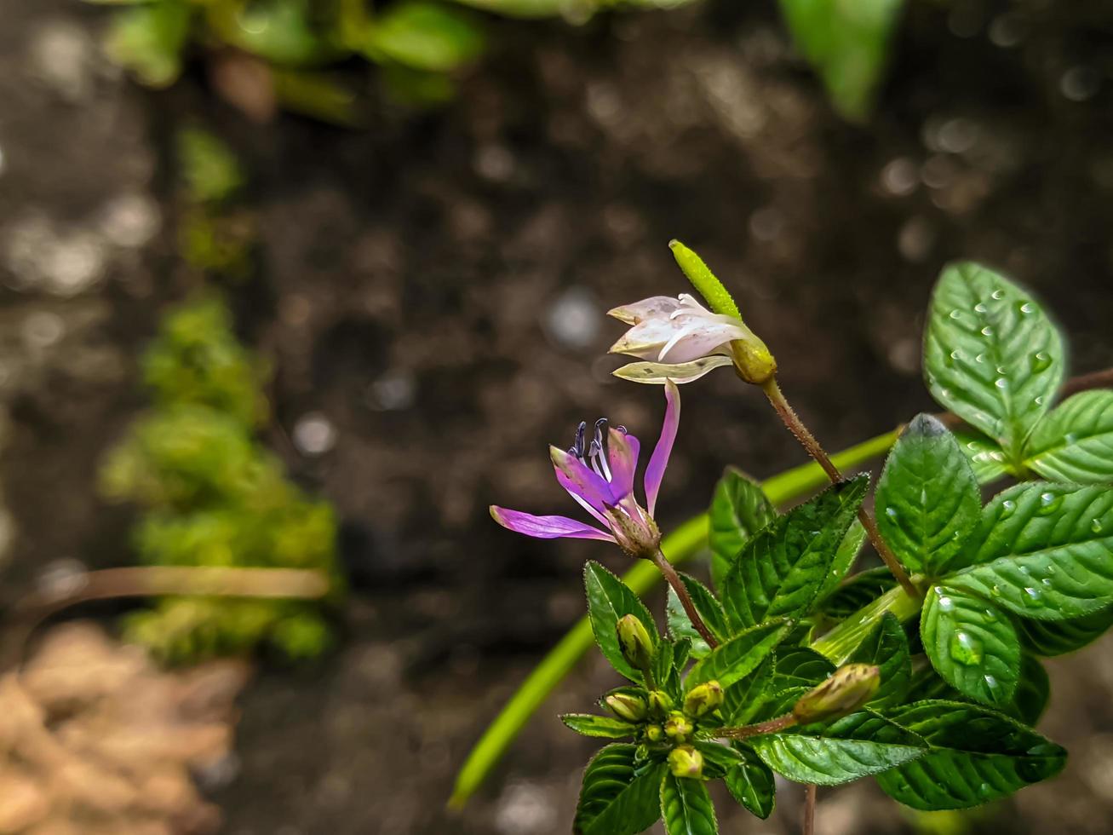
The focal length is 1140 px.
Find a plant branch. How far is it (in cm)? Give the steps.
Location: (834, 479)
Opposite edges: (765, 381), (917, 595)
Size in pixels = √((917 − 765)² + (595 − 381)²) = 262 px
Real size ≈ 1.9 cm
Distance = focal length × real size ÷ size in pixels = 1140 × 1.9 ÷ 262 = 8.3 cm
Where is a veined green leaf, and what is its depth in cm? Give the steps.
Location: (990, 353)
Opposite edges: (957, 264), (1019, 457)
Size in pixels = √((1019 − 957)² + (457 − 264)²) = 203 px
Real size ≈ 1.7 cm
Distance = focal length × real size ÷ size in pixels = 1140 × 1.7 ÷ 203 = 9.5 cm
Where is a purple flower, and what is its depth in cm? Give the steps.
Location: (605, 486)
Opposite edges: (537, 538), (678, 422)
Size in pixels = √((678 − 537)² + (538 − 422)²) = 183 px
Real size ≈ 1.4 cm
Distance = focal length × real size ÷ size in pixels = 1140 × 1.4 ÷ 183 = 8.7 cm
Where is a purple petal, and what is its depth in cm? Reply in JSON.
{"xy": [662, 446], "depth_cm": 8.5}
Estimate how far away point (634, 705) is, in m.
0.079
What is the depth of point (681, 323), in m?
0.084
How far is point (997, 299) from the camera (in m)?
0.100
